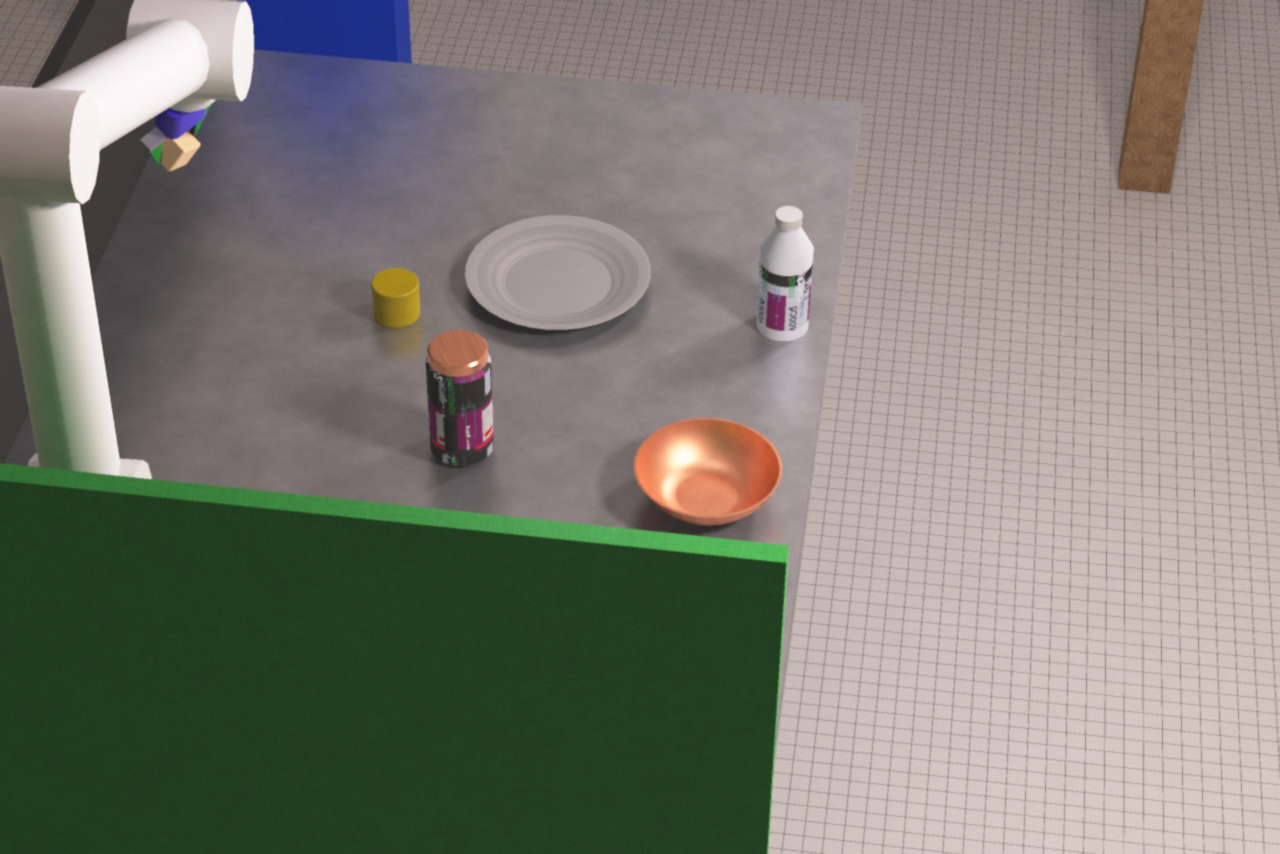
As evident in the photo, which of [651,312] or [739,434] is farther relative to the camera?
[651,312]

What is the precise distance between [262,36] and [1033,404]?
138.0 cm

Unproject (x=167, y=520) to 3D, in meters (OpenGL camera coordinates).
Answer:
(-0.384, -0.076, -2.164)

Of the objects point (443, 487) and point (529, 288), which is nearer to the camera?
point (443, 487)

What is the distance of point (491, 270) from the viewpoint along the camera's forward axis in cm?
314.1

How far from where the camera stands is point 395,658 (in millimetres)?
2235

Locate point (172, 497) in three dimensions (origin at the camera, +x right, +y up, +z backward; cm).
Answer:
(-37.7, -5.7, -214.7)

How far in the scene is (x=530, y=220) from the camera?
320.1cm

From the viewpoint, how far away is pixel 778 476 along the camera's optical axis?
2.825 m

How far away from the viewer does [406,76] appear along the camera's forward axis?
11.359 feet

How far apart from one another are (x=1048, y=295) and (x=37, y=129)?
249.8 centimetres

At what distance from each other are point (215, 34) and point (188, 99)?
0.328 ft

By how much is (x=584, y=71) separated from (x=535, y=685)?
281.6 cm

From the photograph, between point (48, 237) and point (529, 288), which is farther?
point (529, 288)

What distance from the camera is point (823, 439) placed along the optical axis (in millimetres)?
4149

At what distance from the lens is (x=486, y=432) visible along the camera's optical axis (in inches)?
113.28

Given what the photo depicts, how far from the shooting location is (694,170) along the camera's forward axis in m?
3.314

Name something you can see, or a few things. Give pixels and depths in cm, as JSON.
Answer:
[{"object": "block", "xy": [178, 151], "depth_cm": 280.5}, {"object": "bottle", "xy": [785, 278], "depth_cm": 300.4}]
